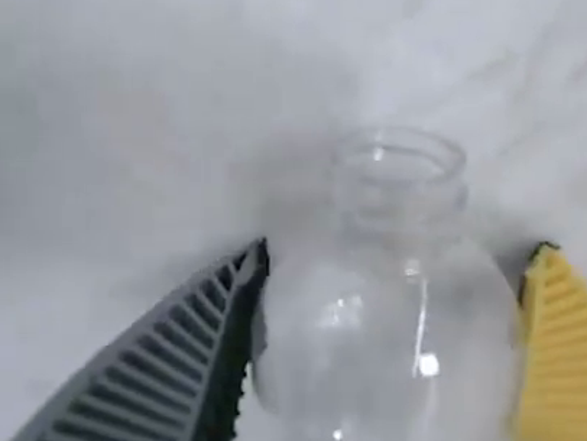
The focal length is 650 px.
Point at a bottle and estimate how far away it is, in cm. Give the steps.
Position in the image: (385, 363)
Endpoints: (260, 317), (513, 317)
Size in pixels = 513 − 260 = 253 px
Actual size ≈ 4.1 cm
Depth = focal length × actual size ÷ size in pixels = 650 × 4.1 ÷ 253 = 10.5 cm
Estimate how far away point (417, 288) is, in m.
0.104
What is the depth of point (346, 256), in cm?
10.8
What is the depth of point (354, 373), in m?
0.100
